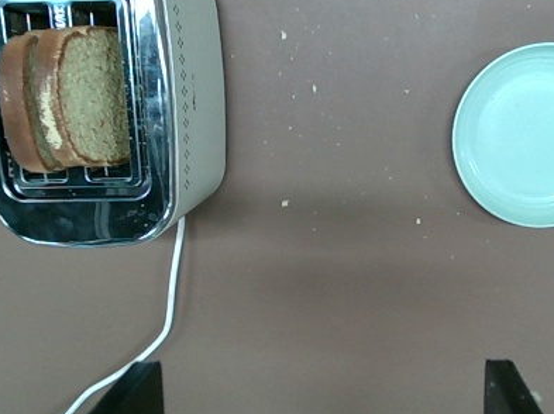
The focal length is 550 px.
To be in the horizontal centre of the wrist-camera image, the bread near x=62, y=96 would need to be nudged to the right.
Gripper direction (vertical, image) to get closer to the bread: up.
